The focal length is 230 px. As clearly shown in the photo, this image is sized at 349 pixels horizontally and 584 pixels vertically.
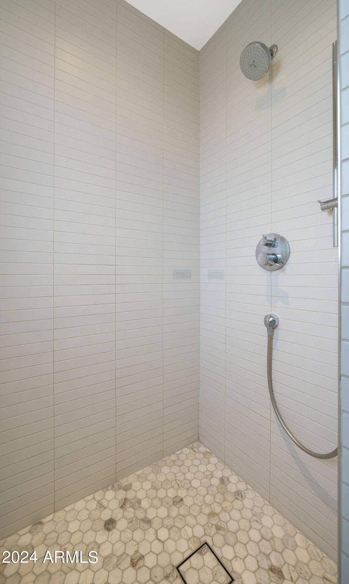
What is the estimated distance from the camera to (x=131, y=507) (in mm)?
1164

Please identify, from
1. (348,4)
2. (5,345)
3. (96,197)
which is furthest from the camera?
(96,197)

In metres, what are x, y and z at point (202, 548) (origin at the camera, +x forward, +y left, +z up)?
(0.99, -0.12, -1.08)

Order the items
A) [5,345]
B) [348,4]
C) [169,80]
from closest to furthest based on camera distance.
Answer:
1. [348,4]
2. [5,345]
3. [169,80]

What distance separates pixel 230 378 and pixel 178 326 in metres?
0.45

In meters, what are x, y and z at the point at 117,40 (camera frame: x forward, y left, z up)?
(1.27, 0.31, 1.36)

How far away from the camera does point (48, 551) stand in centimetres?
98

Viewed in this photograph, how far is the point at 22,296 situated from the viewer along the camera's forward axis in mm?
1060

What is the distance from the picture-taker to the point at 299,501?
3.41 ft

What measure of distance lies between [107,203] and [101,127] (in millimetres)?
389

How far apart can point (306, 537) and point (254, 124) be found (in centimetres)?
195

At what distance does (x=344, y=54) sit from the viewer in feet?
1.51

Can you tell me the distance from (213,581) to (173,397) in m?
0.78

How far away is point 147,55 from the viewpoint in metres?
1.37

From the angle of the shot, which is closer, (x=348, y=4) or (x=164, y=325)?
(x=348, y=4)

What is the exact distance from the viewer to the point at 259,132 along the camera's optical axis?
3.91ft

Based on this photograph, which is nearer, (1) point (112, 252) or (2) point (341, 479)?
(2) point (341, 479)

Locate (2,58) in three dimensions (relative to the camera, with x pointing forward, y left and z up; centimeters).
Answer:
(100, 73, 99)

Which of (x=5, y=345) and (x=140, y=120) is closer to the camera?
(x=5, y=345)

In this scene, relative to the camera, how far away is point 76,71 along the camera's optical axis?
1.16 metres

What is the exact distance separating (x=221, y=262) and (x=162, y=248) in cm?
38

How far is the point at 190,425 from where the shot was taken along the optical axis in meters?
1.62

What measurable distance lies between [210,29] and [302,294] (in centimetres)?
170
